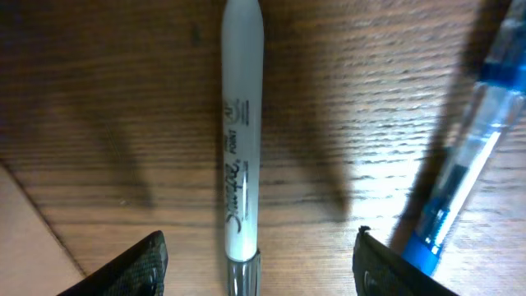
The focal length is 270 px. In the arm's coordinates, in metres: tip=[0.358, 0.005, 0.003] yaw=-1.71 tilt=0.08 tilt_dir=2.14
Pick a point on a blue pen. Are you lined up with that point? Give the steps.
Blue pen: pixel (494, 110)
Where the gripper would land: (260, 236)
Offset right in the image ~ 0.065 m
Offset up in the image ~ 0.050 m
Image right, in the arm's axes = (cos(yaw), sin(yaw)) = (cos(-1.71), sin(-1.71)) = (-0.139, -0.990)
Image up, in the arm's axes = (-sin(yaw), cos(yaw)) = (0.990, -0.139)
Move = offset right * image right + offset up * image up = 0.065 * (-0.139, -0.990) + 0.050 * (0.990, -0.139) = (0.040, -0.071) m
Goal = tip + move = (0.358, 0.005) + (0.040, -0.071) = (0.398, -0.066) m
Distance to move = sqrt(0.040**2 + (-0.071)**2) = 0.081 m
Lined up (within 0.02 m)? 0.081 >= 0.02, so no
